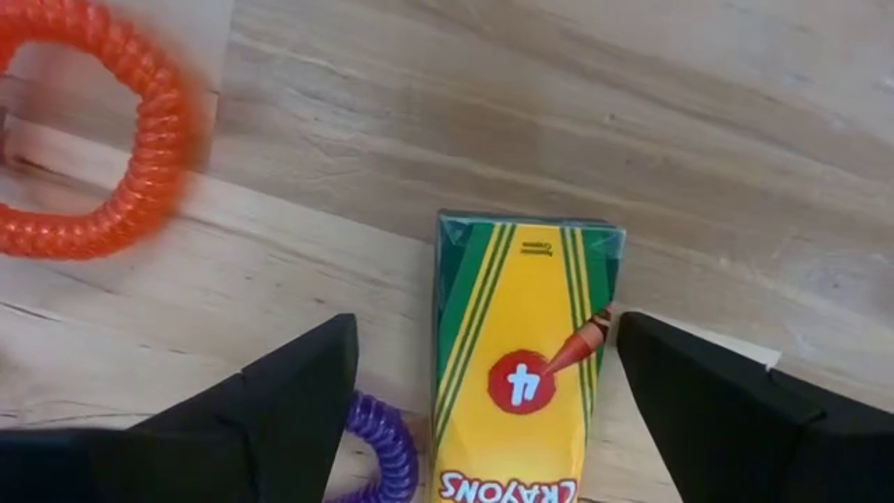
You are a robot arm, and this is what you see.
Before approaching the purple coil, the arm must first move 30 mm left and 23 mm down.
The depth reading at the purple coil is 110 mm.
